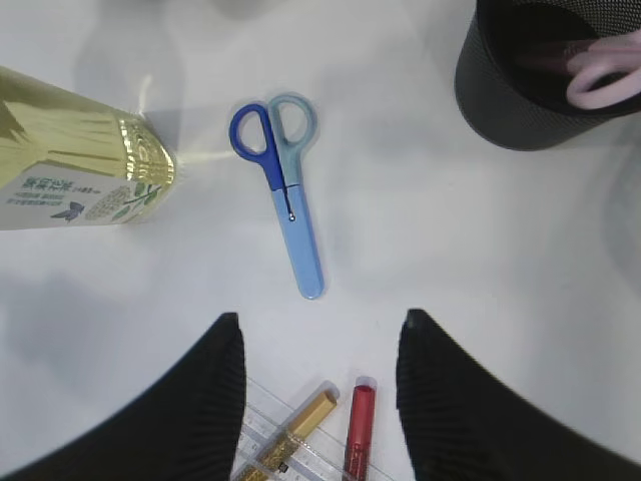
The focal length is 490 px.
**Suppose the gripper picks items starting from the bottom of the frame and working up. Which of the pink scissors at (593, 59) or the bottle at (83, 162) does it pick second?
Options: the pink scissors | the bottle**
the pink scissors

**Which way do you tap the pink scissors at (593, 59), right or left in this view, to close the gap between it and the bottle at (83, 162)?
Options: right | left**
left

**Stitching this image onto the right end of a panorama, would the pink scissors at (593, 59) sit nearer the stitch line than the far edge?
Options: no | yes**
no

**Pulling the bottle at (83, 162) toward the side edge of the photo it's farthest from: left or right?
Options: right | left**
right

